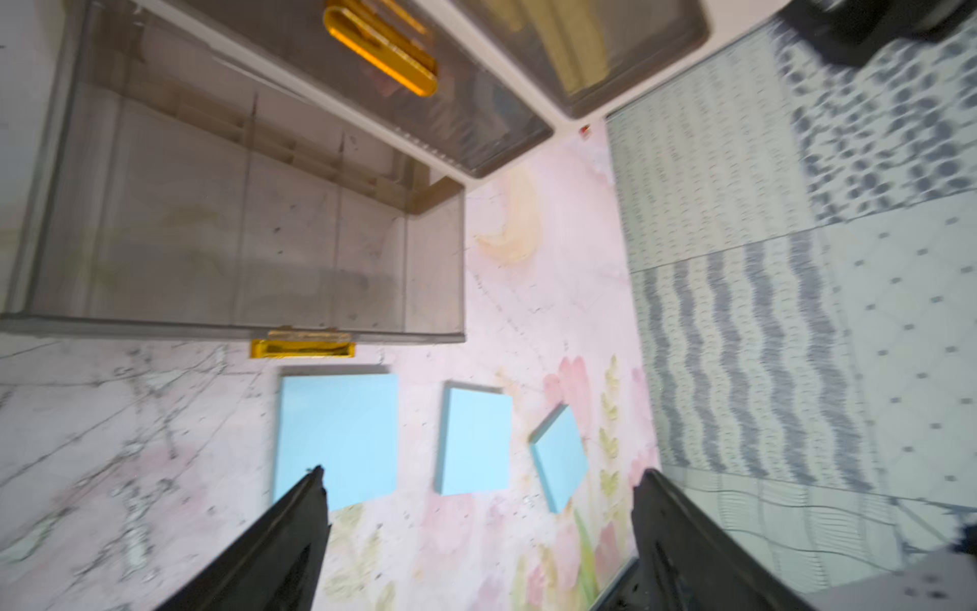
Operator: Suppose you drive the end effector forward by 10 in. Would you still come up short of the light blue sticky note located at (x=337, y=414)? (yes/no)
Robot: No.
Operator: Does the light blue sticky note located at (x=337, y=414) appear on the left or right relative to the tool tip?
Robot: left
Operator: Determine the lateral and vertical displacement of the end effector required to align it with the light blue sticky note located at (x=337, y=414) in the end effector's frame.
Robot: Left 3.7 in / down 3.0 in.
